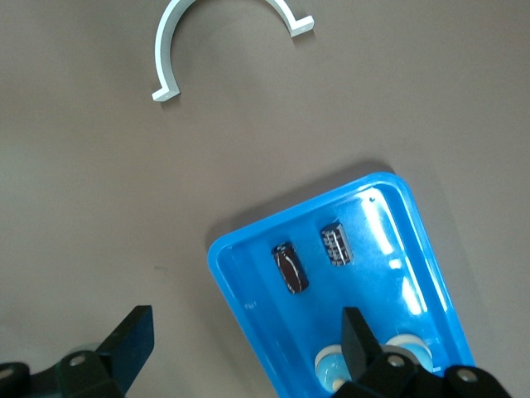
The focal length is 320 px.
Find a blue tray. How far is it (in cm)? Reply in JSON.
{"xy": [392, 279], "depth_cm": 42.6}
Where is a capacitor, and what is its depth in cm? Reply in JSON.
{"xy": [284, 254], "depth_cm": 40.4}
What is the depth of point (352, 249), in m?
0.420
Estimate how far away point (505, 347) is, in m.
0.435
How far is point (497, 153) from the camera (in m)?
0.375
